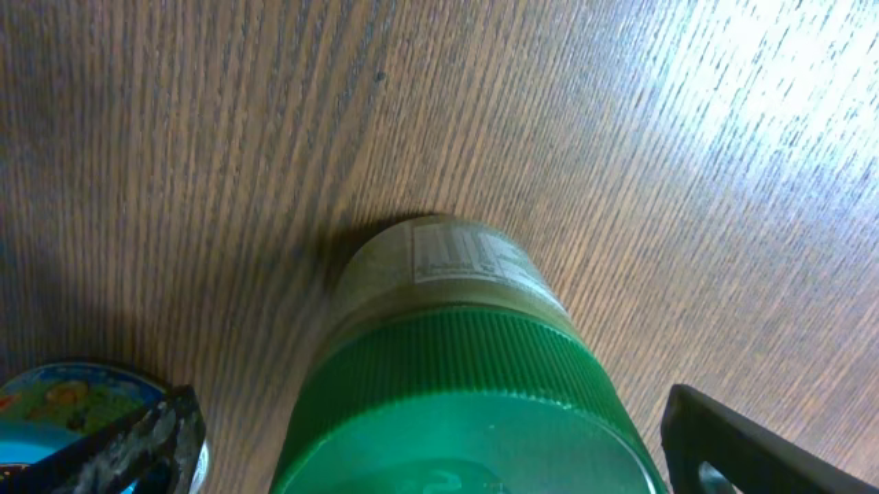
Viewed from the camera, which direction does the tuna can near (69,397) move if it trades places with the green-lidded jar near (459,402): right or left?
right
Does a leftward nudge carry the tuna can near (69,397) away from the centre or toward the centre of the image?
away from the centre
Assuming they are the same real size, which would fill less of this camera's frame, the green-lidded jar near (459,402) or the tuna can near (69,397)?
the tuna can
